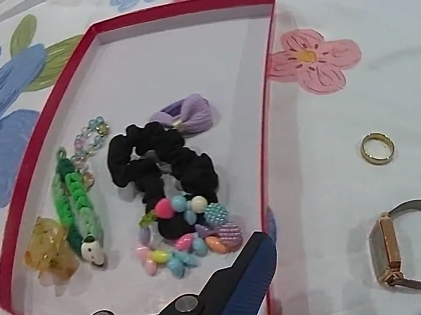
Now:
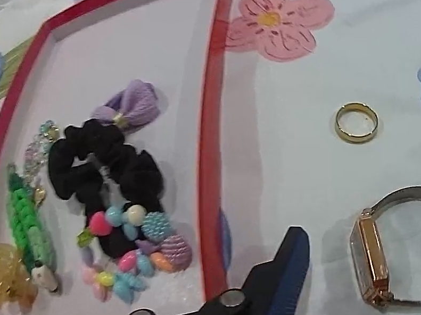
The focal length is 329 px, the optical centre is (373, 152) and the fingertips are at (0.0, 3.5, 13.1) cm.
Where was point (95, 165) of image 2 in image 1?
[154, 161]
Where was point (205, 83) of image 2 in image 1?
[263, 105]
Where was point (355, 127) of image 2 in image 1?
[376, 151]
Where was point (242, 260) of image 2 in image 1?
[284, 247]
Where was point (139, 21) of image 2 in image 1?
[188, 41]
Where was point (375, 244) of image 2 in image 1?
[392, 238]
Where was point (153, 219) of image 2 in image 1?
[215, 208]
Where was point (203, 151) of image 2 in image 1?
[263, 159]
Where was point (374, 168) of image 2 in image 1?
[390, 184]
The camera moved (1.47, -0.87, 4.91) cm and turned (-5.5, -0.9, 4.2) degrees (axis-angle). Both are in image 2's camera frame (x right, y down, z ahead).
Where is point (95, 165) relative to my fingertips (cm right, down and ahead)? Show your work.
Match in image 1: (154, 161)
Lens distortion: too large to triangulate
Depth ~ 13.2 cm
Right of the camera ~ -15.2 cm
Down from the camera ~ 0.7 cm
From the fingertips = (right, down, depth) - fingertips = (-15.2, 0.7, 13.2) - (0.0, 3.5, 13.1) = (-15.2, -2.8, 0.1) cm
Between the fingers? no
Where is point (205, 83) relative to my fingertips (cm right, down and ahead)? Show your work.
Match in image 1: (263, 105)
Lens distortion: too large to triangulate
Depth ~ 14.5 cm
Right of the camera ~ -8.3 cm
Down from the camera ~ -3.4 cm
From the fingertips = (right, down, depth) - fingertips = (-8.3, -3.4, 14.5) - (0.0, 3.5, 13.1) = (-8.3, -6.9, 1.4) cm
Between the fingers? no
